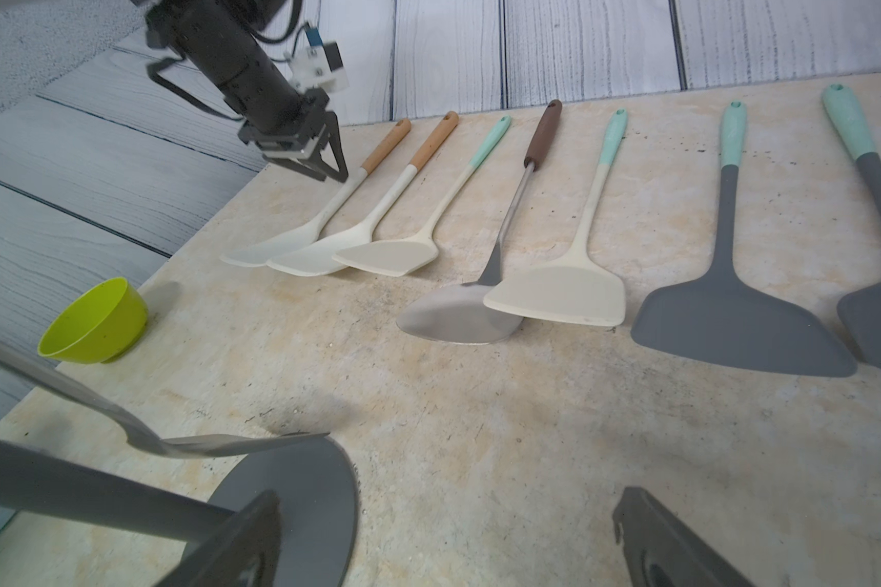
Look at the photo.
<question>Lateral shift needed to align the end effector with the wooden handle located at x=341, y=201?</question>
<answer>Left by 0.160 metres</answer>
<question>What's the approach-axis offset to the wooden handle located at x=341, y=201 from the fingertips?</question>
<answer>~0.419 metres</answer>
